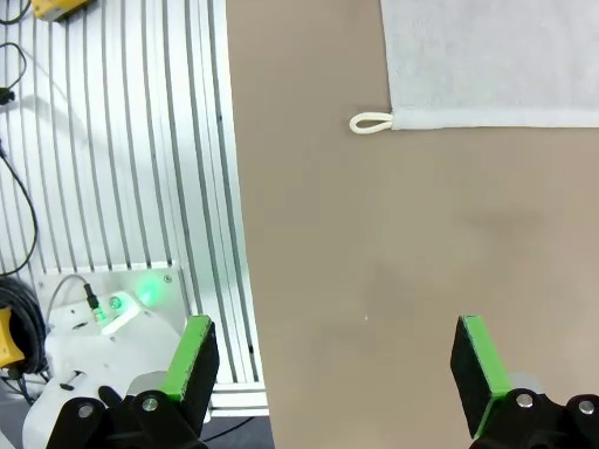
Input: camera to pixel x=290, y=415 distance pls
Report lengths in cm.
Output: around 41.9 centimeters
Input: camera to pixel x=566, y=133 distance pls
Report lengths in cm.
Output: around 34.6 centimeters
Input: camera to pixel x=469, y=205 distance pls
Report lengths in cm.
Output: around 36.5 centimeters
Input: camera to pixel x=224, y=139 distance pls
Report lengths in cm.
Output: around 50.2 centimeters
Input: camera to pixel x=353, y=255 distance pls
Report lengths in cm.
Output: around 38.0 centimeters
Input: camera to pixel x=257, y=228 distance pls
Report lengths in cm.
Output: around 37.9 centimeters
